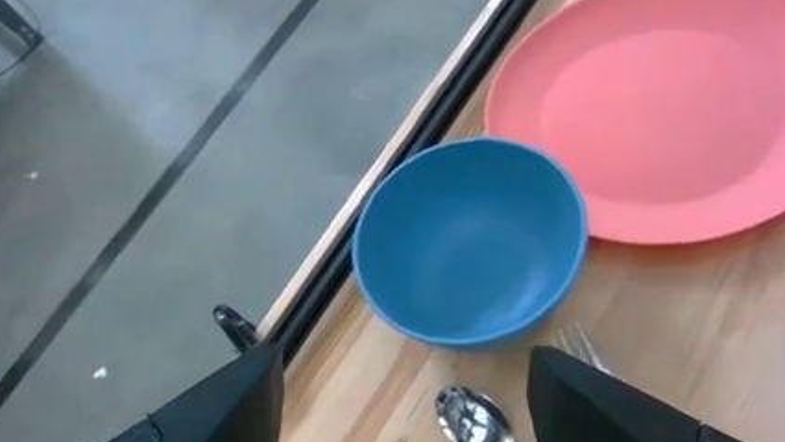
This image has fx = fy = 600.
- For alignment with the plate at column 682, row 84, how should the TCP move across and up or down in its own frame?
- Right: 23.5 cm and up: 3.6 cm.
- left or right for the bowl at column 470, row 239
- Right.
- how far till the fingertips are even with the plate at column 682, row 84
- 38.1 cm.
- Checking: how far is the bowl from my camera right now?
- 44.0 cm.
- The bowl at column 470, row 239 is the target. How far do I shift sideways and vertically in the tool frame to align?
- Right: 6.9 cm and down: 7.1 cm.
